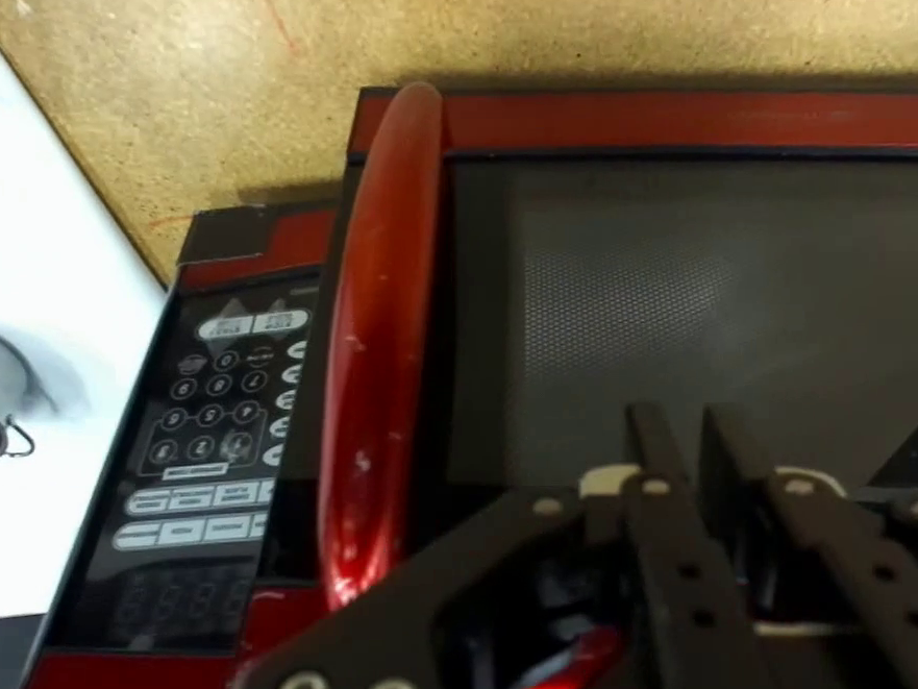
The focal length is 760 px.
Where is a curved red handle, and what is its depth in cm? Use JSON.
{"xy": [378, 330], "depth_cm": 21.7}
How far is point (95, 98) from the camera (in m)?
0.371
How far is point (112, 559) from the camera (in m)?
0.278
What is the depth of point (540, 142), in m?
0.307
